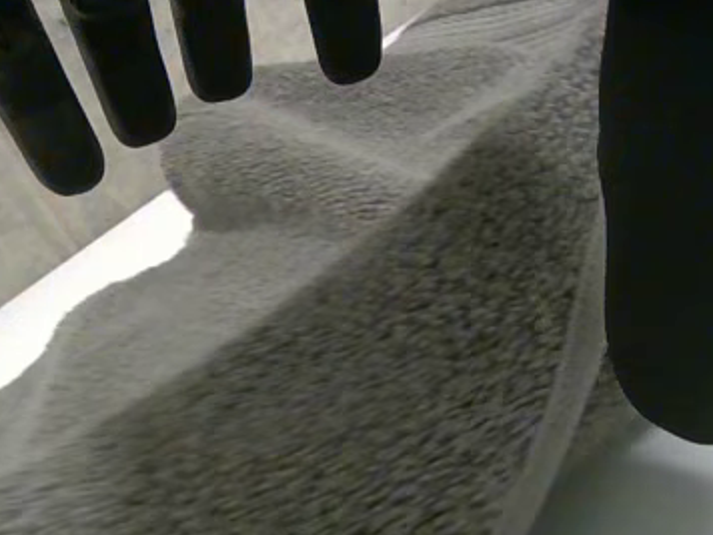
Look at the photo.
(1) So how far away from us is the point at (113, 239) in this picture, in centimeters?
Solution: 62.0 centimeters
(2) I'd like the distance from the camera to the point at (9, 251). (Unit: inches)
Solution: 24.0 inches
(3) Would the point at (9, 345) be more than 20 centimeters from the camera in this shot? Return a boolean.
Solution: true
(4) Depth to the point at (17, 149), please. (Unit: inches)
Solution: 23.9 inches
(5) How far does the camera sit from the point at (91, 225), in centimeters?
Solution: 64.0 centimeters
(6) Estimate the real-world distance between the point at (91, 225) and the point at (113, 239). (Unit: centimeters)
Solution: 3.4 centimeters
